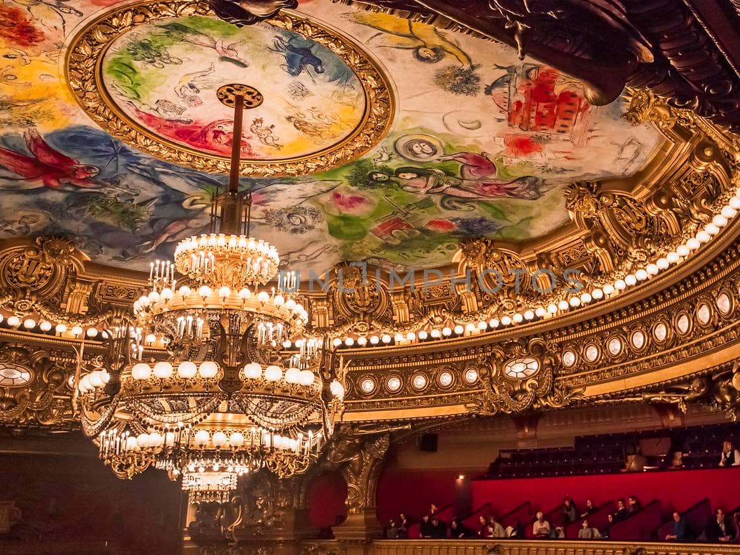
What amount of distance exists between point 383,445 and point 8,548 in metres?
8.78

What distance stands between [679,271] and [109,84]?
869 cm

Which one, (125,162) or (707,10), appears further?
(125,162)

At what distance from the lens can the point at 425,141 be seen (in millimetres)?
9886

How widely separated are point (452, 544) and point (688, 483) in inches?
205

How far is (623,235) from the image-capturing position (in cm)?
1079

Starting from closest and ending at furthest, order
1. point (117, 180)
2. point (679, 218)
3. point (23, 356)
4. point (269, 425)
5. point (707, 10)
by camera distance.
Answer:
point (707, 10) < point (269, 425) < point (679, 218) < point (117, 180) < point (23, 356)

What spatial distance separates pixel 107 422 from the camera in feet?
27.6

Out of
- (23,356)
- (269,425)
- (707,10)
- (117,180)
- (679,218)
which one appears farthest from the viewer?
(23,356)

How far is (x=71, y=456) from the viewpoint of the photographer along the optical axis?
17.0m

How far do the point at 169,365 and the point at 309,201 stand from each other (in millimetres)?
5151

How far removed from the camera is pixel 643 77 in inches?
97.8

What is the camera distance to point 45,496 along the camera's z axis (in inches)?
650

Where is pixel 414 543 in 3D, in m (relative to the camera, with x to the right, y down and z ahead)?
(1.03, 6.10, 15.05)

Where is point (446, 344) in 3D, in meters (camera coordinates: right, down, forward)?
(1.71, 1.48, 14.55)

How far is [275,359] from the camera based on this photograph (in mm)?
10621

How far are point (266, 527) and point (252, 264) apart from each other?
11.2 metres

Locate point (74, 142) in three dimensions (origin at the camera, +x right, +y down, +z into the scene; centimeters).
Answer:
(-440, -202, 1029)

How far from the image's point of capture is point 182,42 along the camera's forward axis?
26.3 feet

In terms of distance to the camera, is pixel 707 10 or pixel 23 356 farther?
pixel 23 356

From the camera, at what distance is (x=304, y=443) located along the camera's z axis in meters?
9.26

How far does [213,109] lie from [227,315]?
3.14 metres
